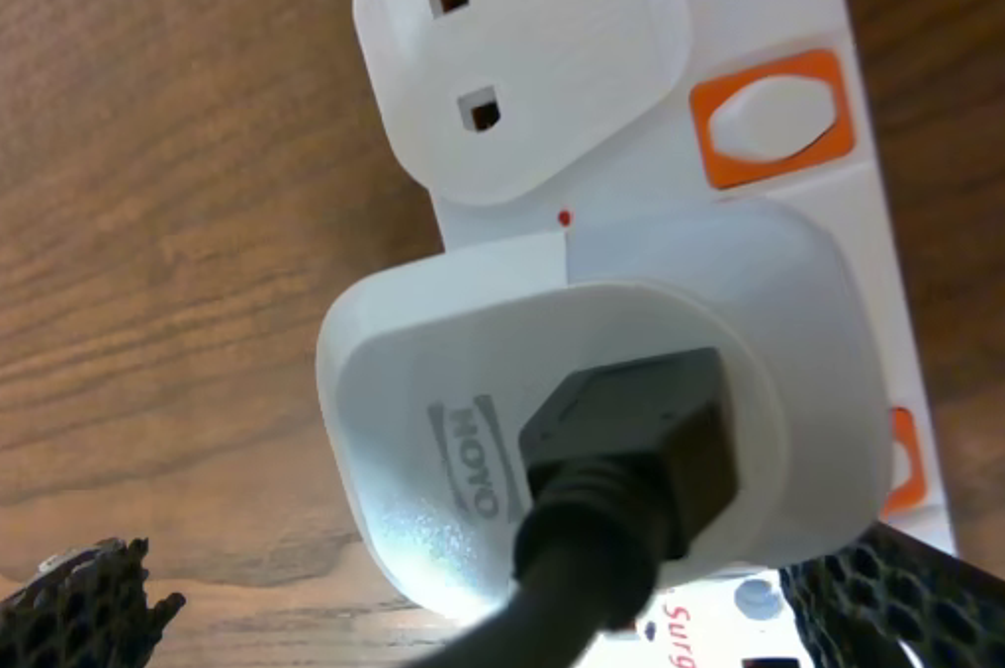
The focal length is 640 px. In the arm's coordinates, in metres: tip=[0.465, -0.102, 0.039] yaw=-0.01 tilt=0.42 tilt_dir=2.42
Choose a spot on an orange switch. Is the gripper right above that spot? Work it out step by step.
Orange switch: at (770, 115)
Where the gripper would land: (437, 574)
Gap right in the picture ≈ 0.042 m
Gap up in the picture ≈ 0.066 m
Picture right, in the arm's axes = (cos(yaw), sin(yaw)) = (cos(-0.01), sin(-0.01)) = (1.000, -0.010)
Picture up, in the arm's axes = (-sin(yaw), cos(yaw)) = (0.010, 1.000)
Move = gap right × picture right + gap up × picture up = 0.042 × (1.000, -0.010) + 0.066 × (0.010, 1.000) = (0.043, 0.066) m
New position = tip + move = (0.465, -0.102) + (0.043, 0.066) = (0.508, -0.036) m
Distance to move = √(0.043² + 0.066²) = 0.079 m
Lined up (within 0.02 m)? 0.079 ≥ 0.02, so no
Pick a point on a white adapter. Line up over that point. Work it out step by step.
White adapter: at (422, 406)
Where the gripper would land: (437, 574)
Gap right in the picture ≈ 0.001 m
Gap up in the picture ≈ 0.028 m
Picture right, in the arm's axes = (cos(yaw), sin(yaw)) = (cos(-0.01), sin(-0.01)) = (1.000, -0.010)
Picture up, in the arm's axes = (-sin(yaw), cos(yaw)) = (0.010, 1.000)
Move = gap right × picture right + gap up × picture up = 0.001 × (1.000, -0.010) + 0.028 × (0.010, 1.000) = (0.001, 0.028) m
New position = tip + move = (0.465, -0.102) + (0.001, 0.028) = (0.466, -0.074) m
Distance to move = √(0.001² + 0.028²) = 0.028 m
Lined up before moving (within 0.02 m)? 0.028 ≥ 0.02, so no
